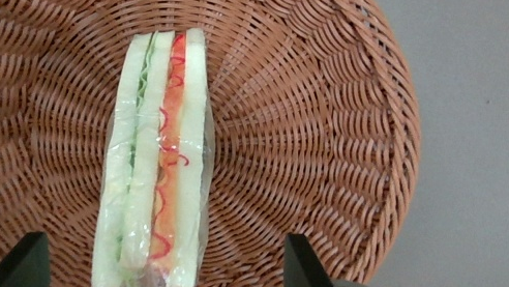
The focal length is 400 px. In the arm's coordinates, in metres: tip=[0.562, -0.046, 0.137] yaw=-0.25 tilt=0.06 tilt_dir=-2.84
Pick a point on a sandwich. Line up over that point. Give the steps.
Sandwich: at (159, 159)
Spot straight below the gripper: (175, 212)
Offset right in the image ≈ -0.009 m
Offset up in the image ≈ 0.020 m
Image right, in the arm's axes = (cos(yaw), sin(yaw)) = (cos(-0.25), sin(-0.25)) = (0.969, -0.247)
Image up, in the arm's axes = (-sin(yaw), cos(yaw)) = (0.247, 0.969)
Move = offset right × image right + offset up × image up = -0.009 × (0.969, -0.247) + 0.020 × (0.247, 0.969) = (-0.004, 0.022) m
Target = tip + move = (0.562, -0.046) + (-0.004, 0.022) = (0.558, -0.024) m
Length of the move = √((-0.004)² + 0.022²) = 0.022 m
Lined up already (within 0.02 m)? 0.022 ≥ 0.02, so no
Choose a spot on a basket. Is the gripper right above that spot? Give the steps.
Basket: at (310, 65)
Spot straight below the gripper: (175, 212)
Offset right in the image ≈ 0.083 m
Offset up in the image ≈ 0.059 m
Image right, in the arm's axes = (cos(yaw), sin(yaw)) = (cos(-0.25), sin(-0.25)) = (0.969, -0.247)
Image up, in the arm's axes = (-sin(yaw), cos(yaw)) = (0.247, 0.969)
Move = offset right × image right + offset up × image up = 0.083 × (0.969, -0.247) + 0.059 × (0.247, 0.969) = (0.095, 0.037) m
Target = tip + move = (0.562, -0.046) + (0.095, 0.037) = (0.657, -0.009) m
Length of the move = √(0.095² + 0.037²) = 0.102 m
Lined up (within 0.02 m)? 0.102 ≥ 0.02, so no
